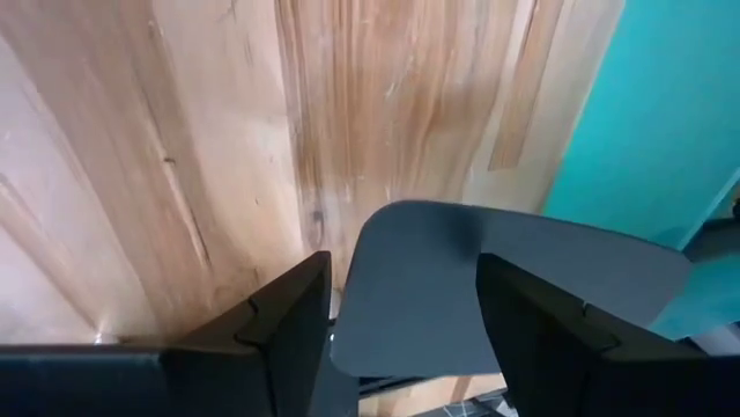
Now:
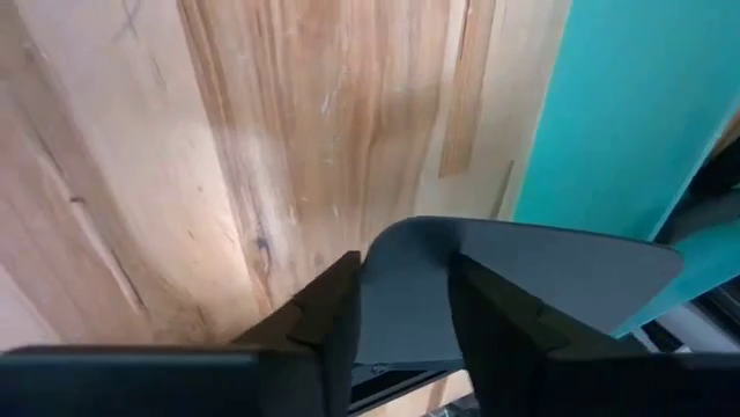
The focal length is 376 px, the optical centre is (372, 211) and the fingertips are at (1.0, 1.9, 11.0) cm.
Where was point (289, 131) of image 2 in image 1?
[355, 113]
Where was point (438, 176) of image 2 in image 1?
[488, 169]
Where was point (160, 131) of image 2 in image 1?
[243, 105]
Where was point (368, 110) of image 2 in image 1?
[428, 99]
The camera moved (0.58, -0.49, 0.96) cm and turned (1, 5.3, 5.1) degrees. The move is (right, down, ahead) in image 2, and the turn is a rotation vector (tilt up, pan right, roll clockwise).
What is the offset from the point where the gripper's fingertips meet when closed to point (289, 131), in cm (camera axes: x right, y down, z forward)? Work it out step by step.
Same point in image 1: (355, 113)
Lens distortion: small
Corrected for the turn = (355, 113) rotated by (-1, -5.3, -5.1) degrees = (312, 123)
Shift in x = 312 - 289 = 23 px
Pixels from centre = 312 - 372 = -60 px
Depth = (focal length * move right - pixels from centre * move ahead) / shift = (376 * 0.58 - (-60) * 0.96) / 23 = (218.08 - (-57.6)) / 23 = 275.68 / 23 = 12.0 cm
Right of the camera = (x - centre x) * depth / focal length = (289 - 372) * 12.0 / 376 = -2.6 cm
Down from the camera = (y - centre y) * depth / focal length = (131 - 211) * 12.0 / 376 = -2.6 cm
Offset = (right, down, depth) - fingertips = (-2.6, -2.6, 12.0) - (1.0, 1.9, 11.0) = (-3.6, -4.5, 1.0) cm
Is that point where the fingertips would close? no
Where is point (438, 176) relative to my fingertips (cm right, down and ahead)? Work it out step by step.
Same point in image 1: (488, 169)
Lens distortion: small
Corrected for the turn = (488, 169) rotated by (-1, -5.3, -5.1) degrees = (447, 168)
Shift in x = 447 - 438 = 9 px, too small to triangulate
Depth ~ 16.7 cm
Right of the camera = (x - centre x) * depth / focal length = (438 - 372) * 16.7 / 376 = 2.9 cm
Down from the camera = (y - centre y) * depth / focal length = (176 - 211) * 16.7 / 376 = -1.6 cm
Offset = (right, down, depth) - fingertips = (2.9, -1.6, 16.7) - (1.0, 1.9, 11.0) = (1.9, -3.5, 5.7) cm
Is that point where the fingertips would close? no
